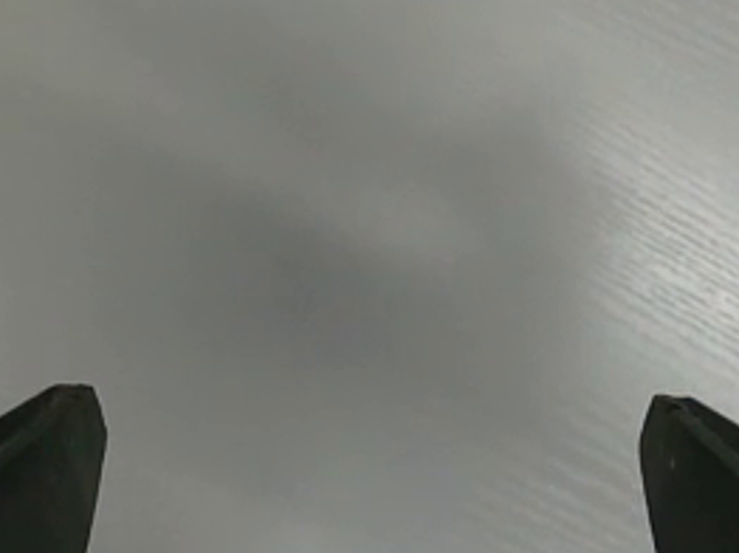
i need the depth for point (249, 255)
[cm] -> Approximately 32.8 cm
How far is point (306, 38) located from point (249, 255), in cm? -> Approximately 6.5 cm
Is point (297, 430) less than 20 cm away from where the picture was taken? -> No
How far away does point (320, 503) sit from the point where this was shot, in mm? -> Approximately 333 mm
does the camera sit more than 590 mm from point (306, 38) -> No
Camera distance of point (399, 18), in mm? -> Approximately 317 mm
